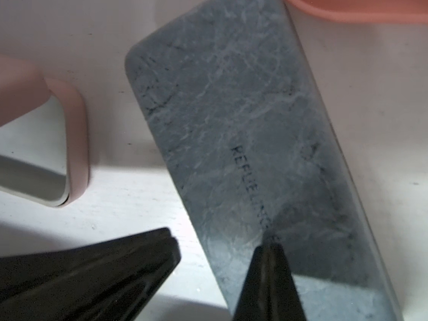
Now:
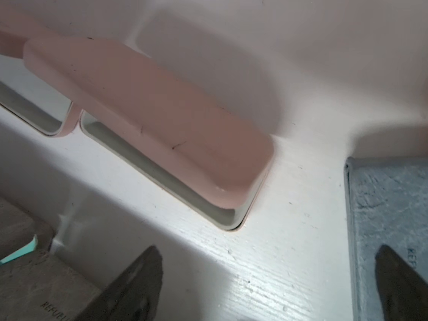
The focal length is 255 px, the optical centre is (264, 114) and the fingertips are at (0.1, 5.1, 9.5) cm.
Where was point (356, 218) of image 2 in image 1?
[153, 132]
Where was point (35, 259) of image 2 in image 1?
out of view
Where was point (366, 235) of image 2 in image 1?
[171, 151]
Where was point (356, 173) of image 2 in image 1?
[128, 63]
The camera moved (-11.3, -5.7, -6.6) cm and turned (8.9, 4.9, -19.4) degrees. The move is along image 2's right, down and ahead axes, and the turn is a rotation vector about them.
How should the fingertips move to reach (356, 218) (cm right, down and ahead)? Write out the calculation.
Same point in image 1: (153, 132)
Lens distortion: small
Without the rotation = (153, 132) rotated by (-8.9, -4.9, 19.4) degrees = (118, 129)
Disparity in x = 118 − 356 = -238 px
Pixels from centre = 118 − 264 = -146 px
Depth = (focal length × move right − pixels from centre × move ahead) / disparity = (255 × (-11.3) − (-146) × (-6.6)) / (-238) = (-2881.5 − 963.6) / (-238) = -3845.1 / (-238) = 16.2 cm
Right of the camera ≈ 5.8 cm
Down from the camera ≈ 6.1 cm
From the fingertips = (right, down, depth) − fingertips = (5.8, 6.1, 16.2) − (0.1, 5.1, 9.5) = (5.7, 1.0, 6.7) cm
Is that point where the fingertips would close? no
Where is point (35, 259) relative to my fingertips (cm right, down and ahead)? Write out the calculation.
Same point in image 1: out of view, so can't triangulate
Depth ≈ 20.6 cm
Right of the camera ≈ -18.6 cm
Down from the camera ≈ 11.0 cm
From the fingertips = (right, down, depth) − fingertips = (-18.6, 11.0, 20.6) − (0.1, 5.1, 9.5) = (-18.7, 5.9, 11.1) cm
Is that point where the fingertips would close? no
